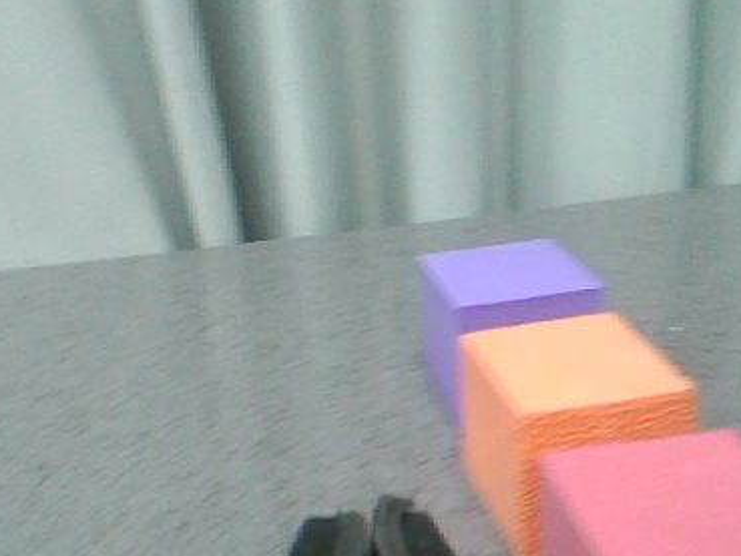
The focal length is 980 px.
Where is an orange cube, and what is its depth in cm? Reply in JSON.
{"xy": [561, 384], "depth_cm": 32.3}
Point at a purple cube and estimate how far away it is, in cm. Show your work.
Position in the image: (517, 284)
Edge pixels: (425, 352), (559, 246)
Apparent span = √((559 - 425)² + (352 - 246)²) = 171 px
Actual span ≈ 7.5 cm
Distance = focal length · actual span / apparent span = 980 · 7.5 / 171 = 43.0 cm
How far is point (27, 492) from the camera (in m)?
0.39
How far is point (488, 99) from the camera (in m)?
0.65
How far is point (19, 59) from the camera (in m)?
0.57
